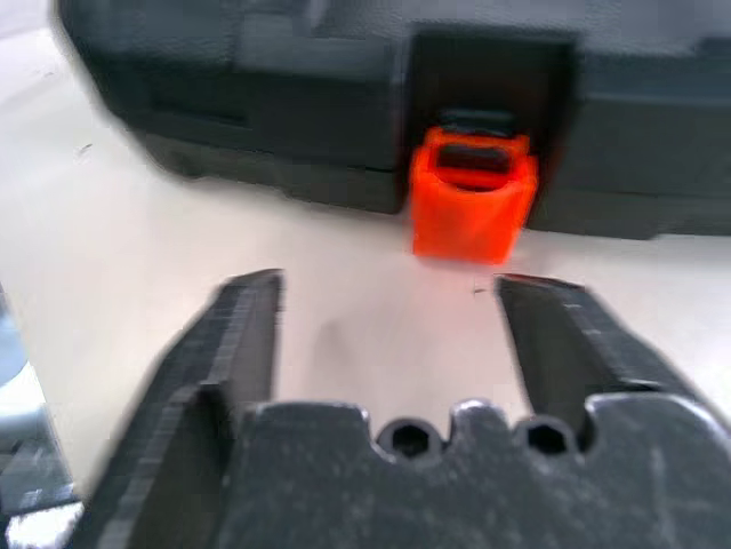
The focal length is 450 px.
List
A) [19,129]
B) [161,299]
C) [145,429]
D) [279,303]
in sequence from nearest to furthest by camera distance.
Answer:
[145,429]
[279,303]
[161,299]
[19,129]

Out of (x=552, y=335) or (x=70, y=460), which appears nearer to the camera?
(x=552, y=335)

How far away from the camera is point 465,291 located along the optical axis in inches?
5.29

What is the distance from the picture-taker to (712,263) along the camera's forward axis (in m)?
0.130

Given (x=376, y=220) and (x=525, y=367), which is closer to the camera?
(x=525, y=367)

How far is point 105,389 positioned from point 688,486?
13.7cm

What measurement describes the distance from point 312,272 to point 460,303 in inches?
1.82

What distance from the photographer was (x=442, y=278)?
0.450 ft

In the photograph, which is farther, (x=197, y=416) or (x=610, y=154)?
(x=610, y=154)

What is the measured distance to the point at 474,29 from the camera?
0.320 ft

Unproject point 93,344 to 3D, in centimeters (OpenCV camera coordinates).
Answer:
(-8.2, 2.2, 13.9)

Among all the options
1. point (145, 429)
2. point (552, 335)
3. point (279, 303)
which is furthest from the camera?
point (279, 303)

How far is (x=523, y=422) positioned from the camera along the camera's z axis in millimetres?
61

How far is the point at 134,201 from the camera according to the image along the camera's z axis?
166 millimetres

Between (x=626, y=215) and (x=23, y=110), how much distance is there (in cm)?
23.8

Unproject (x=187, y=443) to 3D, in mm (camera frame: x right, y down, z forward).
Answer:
(-24, 23, 62)

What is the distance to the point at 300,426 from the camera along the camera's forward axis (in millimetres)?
56

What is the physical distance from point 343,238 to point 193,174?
0.189 ft

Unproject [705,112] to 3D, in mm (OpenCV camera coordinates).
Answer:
(68, -32, 90)

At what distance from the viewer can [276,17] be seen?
106mm

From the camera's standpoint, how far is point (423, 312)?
13.3 cm

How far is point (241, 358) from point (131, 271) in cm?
9.9
